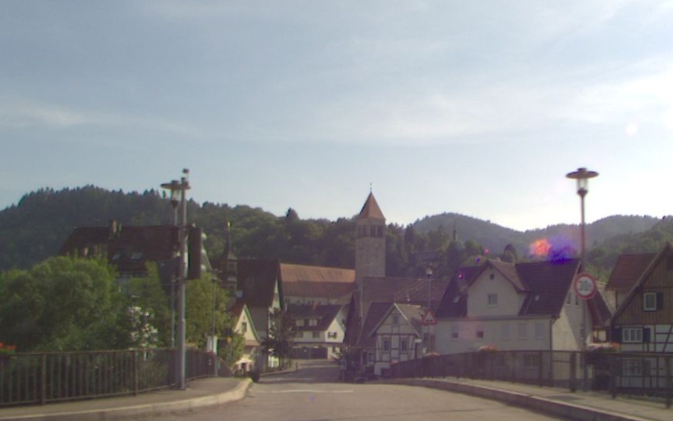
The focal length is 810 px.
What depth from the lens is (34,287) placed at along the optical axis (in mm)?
58702

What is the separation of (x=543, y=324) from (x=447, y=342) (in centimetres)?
1010

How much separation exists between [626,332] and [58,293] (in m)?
44.3

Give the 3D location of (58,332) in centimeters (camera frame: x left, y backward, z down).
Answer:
(1943, -5758, 831)

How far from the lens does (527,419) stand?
13956 mm

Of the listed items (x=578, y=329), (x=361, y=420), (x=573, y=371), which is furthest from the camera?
(x=578, y=329)

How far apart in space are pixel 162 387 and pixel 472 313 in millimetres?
57799

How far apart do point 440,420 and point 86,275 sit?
50707 mm

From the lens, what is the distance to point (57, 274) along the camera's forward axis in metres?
61.0

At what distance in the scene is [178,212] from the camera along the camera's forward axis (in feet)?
70.0

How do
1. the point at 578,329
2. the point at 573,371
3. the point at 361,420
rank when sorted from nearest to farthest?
the point at 361,420
the point at 573,371
the point at 578,329

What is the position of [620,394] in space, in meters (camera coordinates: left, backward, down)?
(-5.64, -15.37, 3.48)

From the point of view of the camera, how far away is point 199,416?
14.6m

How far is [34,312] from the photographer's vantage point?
2242 inches

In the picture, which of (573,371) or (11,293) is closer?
(573,371)

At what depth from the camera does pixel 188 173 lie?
18915 mm

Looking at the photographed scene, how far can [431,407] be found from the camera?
16455 millimetres

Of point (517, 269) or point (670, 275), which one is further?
point (517, 269)

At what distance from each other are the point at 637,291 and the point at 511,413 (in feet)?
166

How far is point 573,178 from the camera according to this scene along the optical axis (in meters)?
19.1

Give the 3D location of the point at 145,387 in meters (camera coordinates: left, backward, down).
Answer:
(3.98, -16.92, 3.57)

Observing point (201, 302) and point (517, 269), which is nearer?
point (201, 302)

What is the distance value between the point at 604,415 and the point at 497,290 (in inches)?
2347
